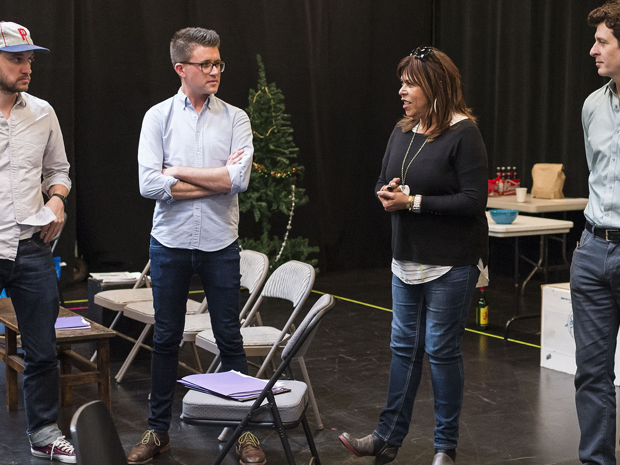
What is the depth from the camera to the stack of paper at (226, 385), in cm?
376.6
